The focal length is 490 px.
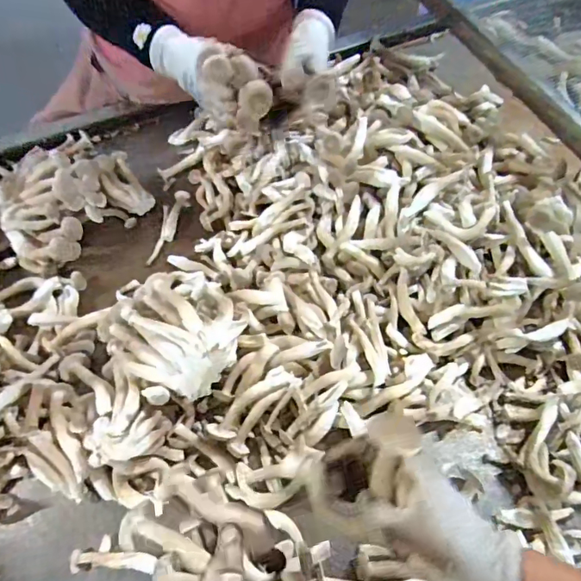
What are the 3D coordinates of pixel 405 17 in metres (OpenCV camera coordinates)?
(0.230, -0.546, 0.976)

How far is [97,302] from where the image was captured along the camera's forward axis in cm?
65.7

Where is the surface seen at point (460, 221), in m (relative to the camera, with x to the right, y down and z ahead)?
(0.215, -0.087, 0.617)

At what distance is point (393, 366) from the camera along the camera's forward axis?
1.963 ft

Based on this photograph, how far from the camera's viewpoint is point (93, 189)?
2.269 ft

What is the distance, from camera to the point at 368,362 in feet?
1.885

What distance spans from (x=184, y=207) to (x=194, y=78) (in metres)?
0.208

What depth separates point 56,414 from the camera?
1.796 ft

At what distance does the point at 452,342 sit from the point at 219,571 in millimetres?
392

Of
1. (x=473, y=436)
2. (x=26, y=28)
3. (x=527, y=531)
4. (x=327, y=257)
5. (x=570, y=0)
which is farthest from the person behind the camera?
(x=26, y=28)

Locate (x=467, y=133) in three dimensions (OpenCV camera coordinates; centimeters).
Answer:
(26.1, -23.2, 71.8)

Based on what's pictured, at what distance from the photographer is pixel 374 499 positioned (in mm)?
359

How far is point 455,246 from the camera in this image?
60.3cm

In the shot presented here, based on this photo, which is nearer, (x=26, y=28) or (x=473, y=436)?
(x=473, y=436)

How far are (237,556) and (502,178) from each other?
0.586 meters

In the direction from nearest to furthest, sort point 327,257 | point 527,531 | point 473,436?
point 527,531, point 473,436, point 327,257

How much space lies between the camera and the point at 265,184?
0.704m

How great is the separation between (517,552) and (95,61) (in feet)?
2.918

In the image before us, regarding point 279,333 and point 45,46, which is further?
point 45,46

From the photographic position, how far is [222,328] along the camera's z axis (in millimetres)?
539

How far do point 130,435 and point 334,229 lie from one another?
14.75 inches

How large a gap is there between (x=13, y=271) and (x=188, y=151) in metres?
0.332

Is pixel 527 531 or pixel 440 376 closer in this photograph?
pixel 527 531
